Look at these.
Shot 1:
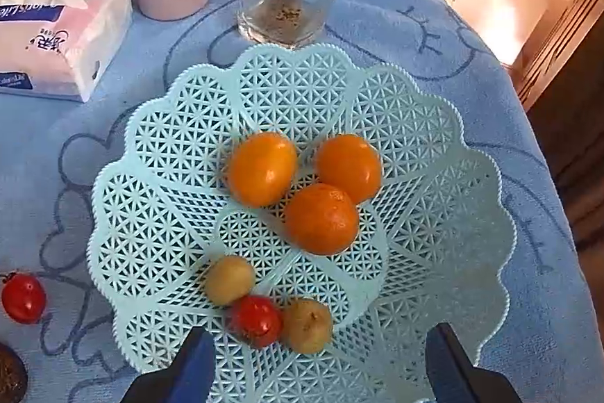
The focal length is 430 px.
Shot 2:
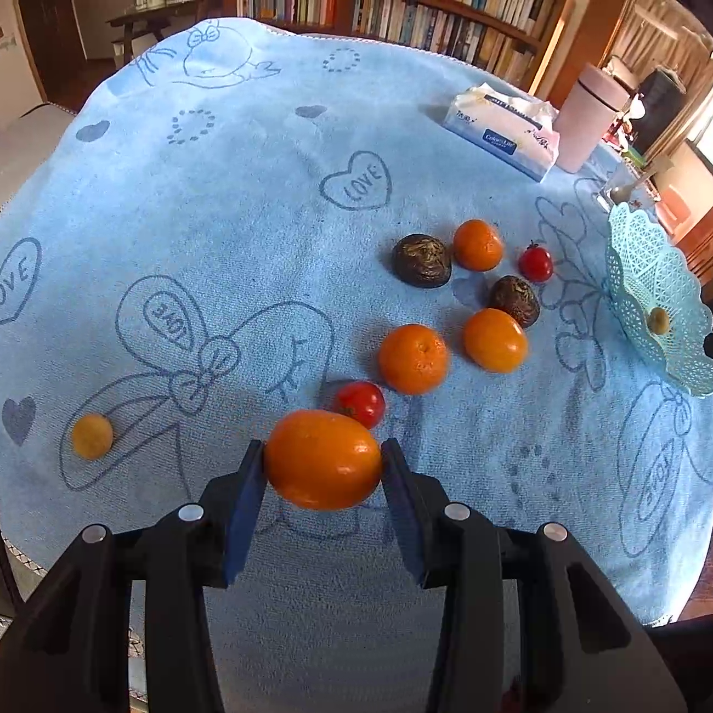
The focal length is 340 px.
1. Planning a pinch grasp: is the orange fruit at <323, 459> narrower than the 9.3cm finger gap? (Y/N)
Y
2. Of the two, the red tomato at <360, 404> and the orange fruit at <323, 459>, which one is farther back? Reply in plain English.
Depth comparison of the red tomato at <360, 404> and the orange fruit at <323, 459>: the farther is the red tomato.
